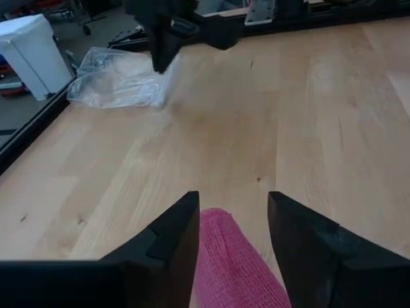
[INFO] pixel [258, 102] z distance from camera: 35.0cm
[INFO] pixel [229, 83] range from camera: 40.2cm
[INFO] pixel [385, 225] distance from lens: 19.9cm
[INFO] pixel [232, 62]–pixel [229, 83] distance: 6.9cm
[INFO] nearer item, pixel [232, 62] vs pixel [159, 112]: pixel [159, 112]
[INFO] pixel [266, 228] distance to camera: 21.9cm
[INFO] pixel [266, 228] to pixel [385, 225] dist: 8.6cm
